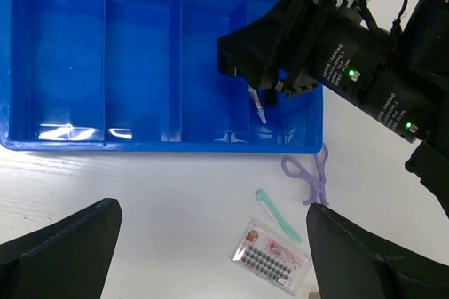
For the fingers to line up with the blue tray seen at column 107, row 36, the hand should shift 138 mm left.
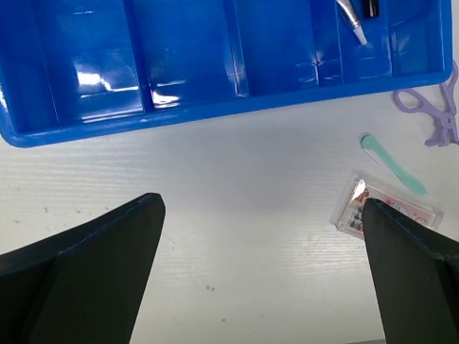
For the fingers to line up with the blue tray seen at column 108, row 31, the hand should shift 141 mm left.
